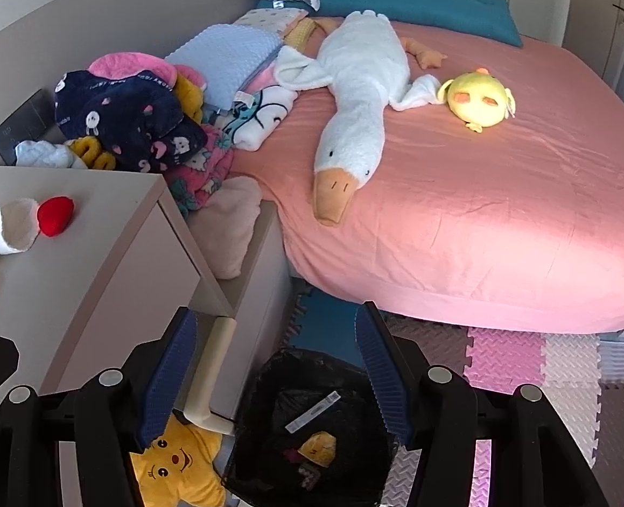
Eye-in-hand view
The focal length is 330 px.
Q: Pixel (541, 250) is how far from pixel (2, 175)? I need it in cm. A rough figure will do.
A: About 106 cm, straight-line.
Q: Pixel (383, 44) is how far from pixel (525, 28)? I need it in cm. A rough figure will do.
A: About 356 cm, straight-line.
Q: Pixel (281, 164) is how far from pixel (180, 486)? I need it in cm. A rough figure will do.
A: About 84 cm, straight-line.
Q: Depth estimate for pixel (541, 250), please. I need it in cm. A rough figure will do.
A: Looks like 62 cm.
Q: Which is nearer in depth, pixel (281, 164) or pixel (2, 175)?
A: Pixel (2, 175) is closer to the camera.
